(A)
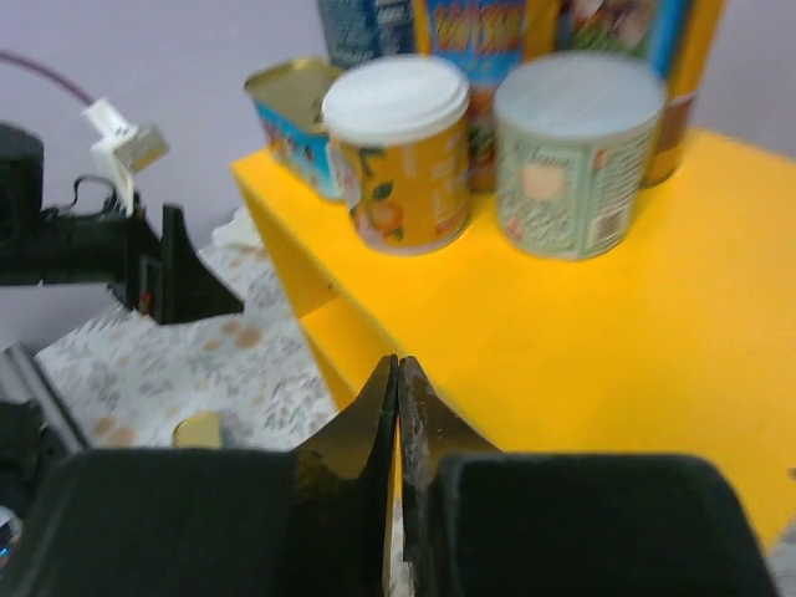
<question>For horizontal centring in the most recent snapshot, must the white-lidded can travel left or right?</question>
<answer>left</answer>
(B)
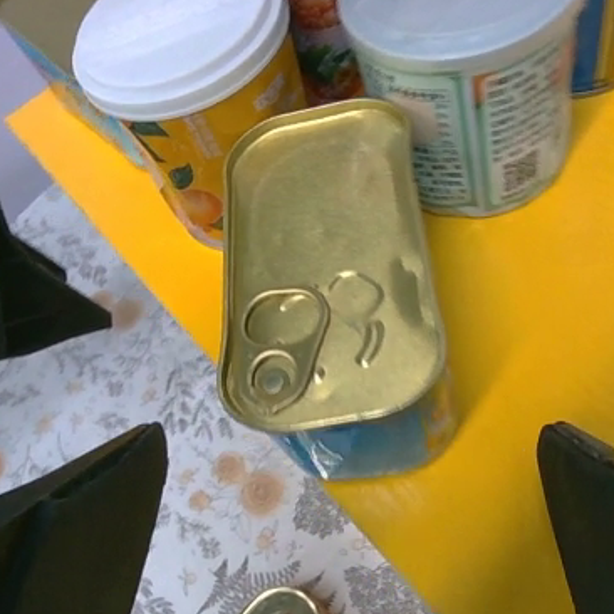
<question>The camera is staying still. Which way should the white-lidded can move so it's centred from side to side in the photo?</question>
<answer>left</answer>
